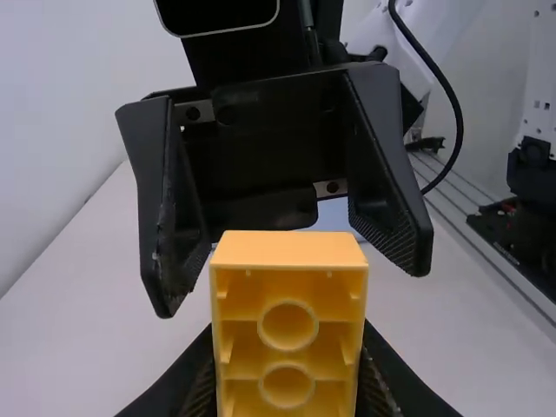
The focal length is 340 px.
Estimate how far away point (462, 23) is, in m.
0.257
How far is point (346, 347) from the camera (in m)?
0.076
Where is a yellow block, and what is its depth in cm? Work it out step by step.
Position in the image: (288, 253)
Opposite edges: (212, 324), (364, 324)
Apparent size = 364 - 212 = 152 px
Actual size: about 3.3 cm
Distance = focal length * actual size / apparent size = 340 * 3.3 / 152 = 7.4 cm
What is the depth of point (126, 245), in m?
0.552
